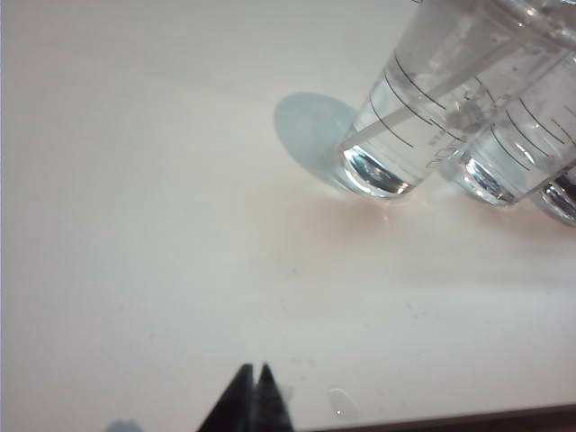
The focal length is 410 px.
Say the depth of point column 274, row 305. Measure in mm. 212 mm
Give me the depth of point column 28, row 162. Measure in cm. 20.1 cm
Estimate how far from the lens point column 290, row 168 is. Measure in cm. 27.9 cm
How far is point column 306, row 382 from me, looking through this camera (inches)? 7.7 in
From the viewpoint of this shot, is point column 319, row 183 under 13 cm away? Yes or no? No
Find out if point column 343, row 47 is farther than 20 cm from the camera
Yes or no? Yes
